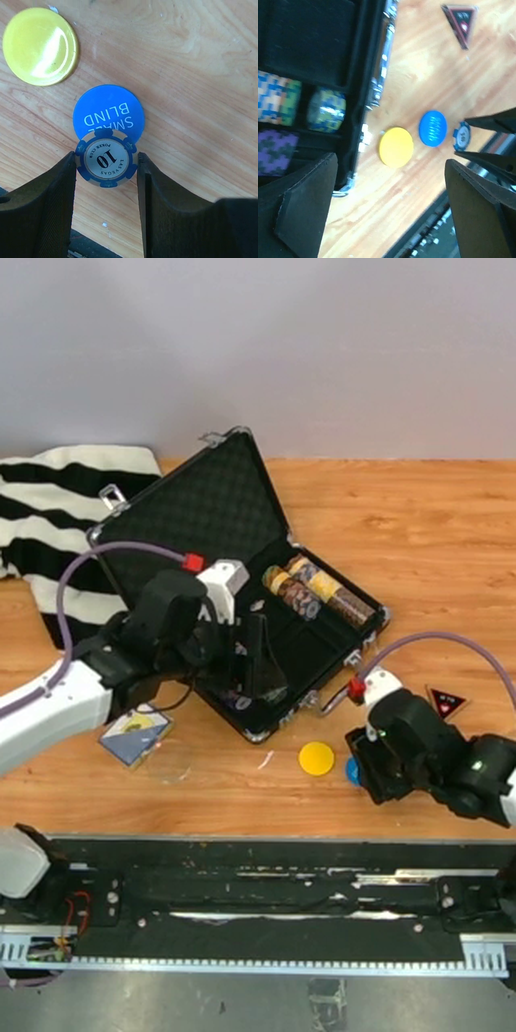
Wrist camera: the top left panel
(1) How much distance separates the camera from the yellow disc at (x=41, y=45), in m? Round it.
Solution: Looks like 0.15 metres.
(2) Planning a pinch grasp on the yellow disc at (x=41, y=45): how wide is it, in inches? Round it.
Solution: It measures about 2 inches.
